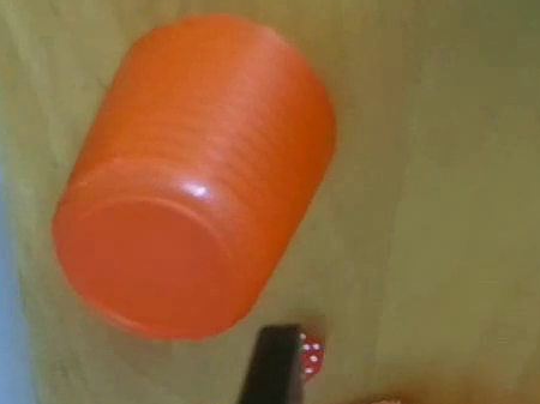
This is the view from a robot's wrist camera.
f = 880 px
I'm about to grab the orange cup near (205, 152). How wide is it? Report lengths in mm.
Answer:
roughly 62 mm
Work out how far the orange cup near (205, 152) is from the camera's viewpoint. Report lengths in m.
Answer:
It's roughly 0.226 m from the lens.
